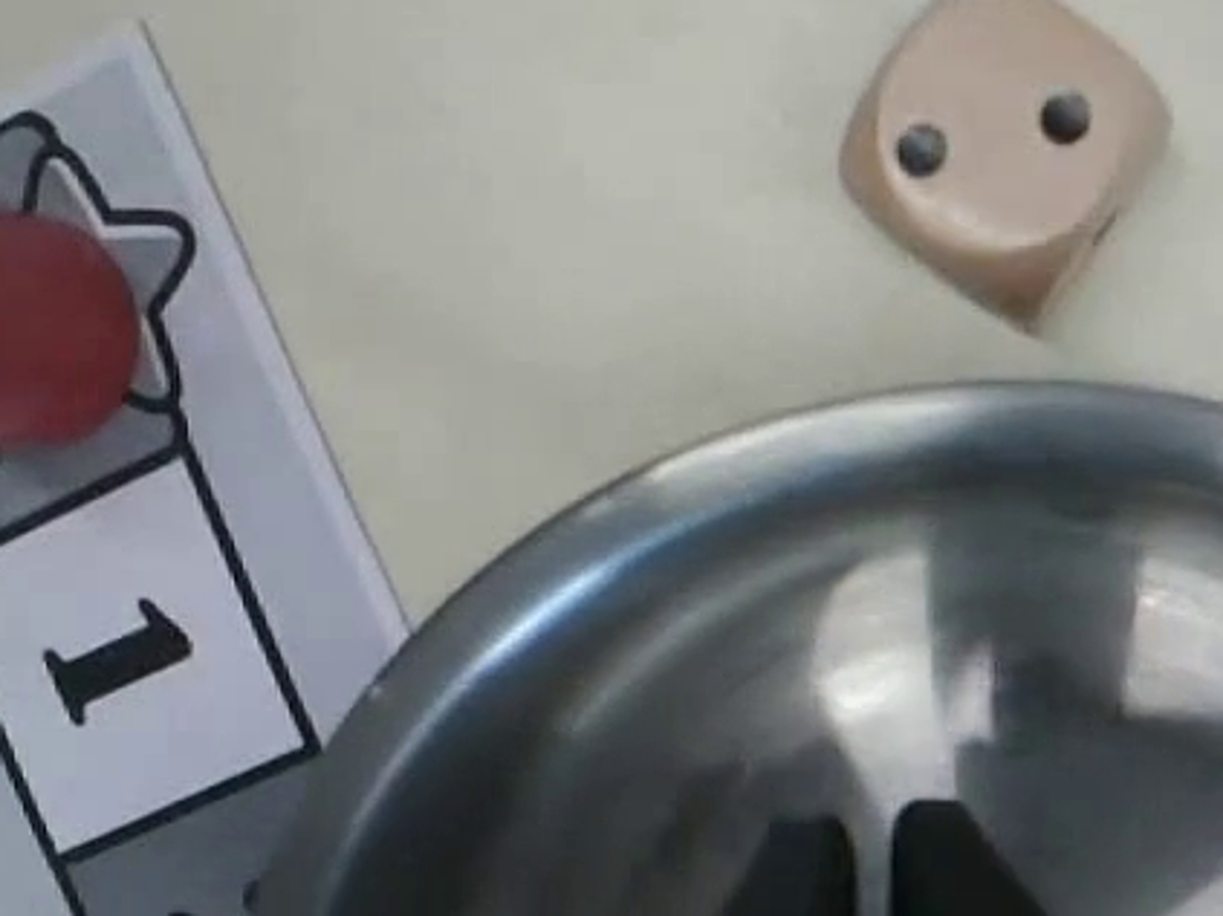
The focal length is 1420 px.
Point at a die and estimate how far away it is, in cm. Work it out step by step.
Position in the image: (1010, 143)
Edges: (915, 256), (1088, 21)
Apparent size = sqrt((1088 - 915)^2 + (256 - 21)^2) = 292 px
Real size: about 3.1 cm
Distance from the camera = focal length * real size / apparent size = 1420 * 3.1 / 292 = 15.1 cm
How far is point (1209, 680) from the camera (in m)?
0.182
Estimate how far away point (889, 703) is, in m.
0.189
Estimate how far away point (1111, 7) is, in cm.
18.0
